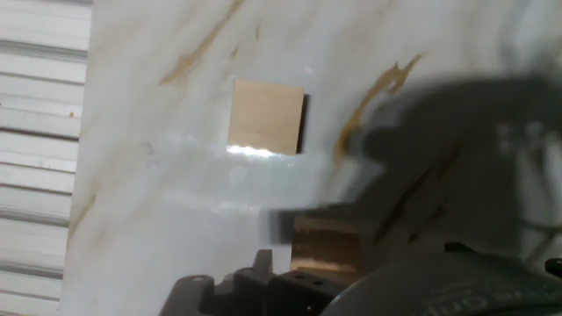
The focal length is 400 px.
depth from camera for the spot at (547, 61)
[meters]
0.324 meters
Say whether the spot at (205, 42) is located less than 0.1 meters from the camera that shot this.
No
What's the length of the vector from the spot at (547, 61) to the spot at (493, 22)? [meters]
0.054 meters
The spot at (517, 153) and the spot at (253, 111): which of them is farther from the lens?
The spot at (517, 153)
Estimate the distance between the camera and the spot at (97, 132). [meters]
0.334 meters
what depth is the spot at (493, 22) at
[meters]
0.324 meters
